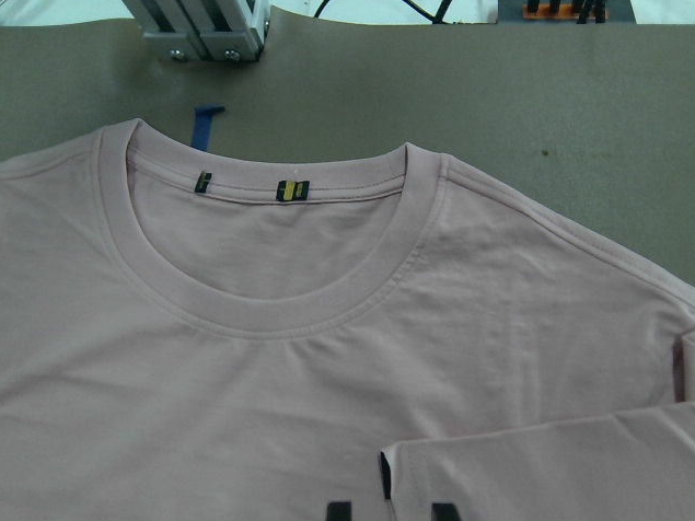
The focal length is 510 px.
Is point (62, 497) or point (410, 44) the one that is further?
point (410, 44)

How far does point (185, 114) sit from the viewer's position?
0.959 feet

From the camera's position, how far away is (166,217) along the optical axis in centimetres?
27.5

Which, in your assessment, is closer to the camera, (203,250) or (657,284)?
(657,284)

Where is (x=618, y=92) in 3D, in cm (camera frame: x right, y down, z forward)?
(14.0, -8.7, 26.0)

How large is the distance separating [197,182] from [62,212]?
0.262ft

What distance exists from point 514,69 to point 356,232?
124mm

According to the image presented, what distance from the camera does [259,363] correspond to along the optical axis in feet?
0.803

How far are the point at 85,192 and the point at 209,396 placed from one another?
0.456ft

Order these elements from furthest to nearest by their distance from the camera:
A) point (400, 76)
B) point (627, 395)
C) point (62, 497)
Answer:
point (400, 76)
point (62, 497)
point (627, 395)

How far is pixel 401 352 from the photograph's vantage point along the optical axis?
23.7 cm

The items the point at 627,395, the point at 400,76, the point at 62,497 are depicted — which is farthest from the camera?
the point at 400,76

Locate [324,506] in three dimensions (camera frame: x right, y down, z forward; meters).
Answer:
(-0.010, 0.108, 0.223)

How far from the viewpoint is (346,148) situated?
272mm

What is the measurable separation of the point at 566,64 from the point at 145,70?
24.1cm

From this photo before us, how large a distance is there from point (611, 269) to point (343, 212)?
0.427 ft

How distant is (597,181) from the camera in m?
0.248

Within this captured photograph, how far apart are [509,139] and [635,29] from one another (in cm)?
9.4

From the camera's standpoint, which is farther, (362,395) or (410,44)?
(410,44)

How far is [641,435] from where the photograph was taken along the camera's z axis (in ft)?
0.696

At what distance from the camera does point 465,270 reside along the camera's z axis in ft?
0.801

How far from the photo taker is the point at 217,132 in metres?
0.286

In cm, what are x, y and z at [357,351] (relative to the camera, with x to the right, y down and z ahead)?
(0.5, 4.3, 24.0)
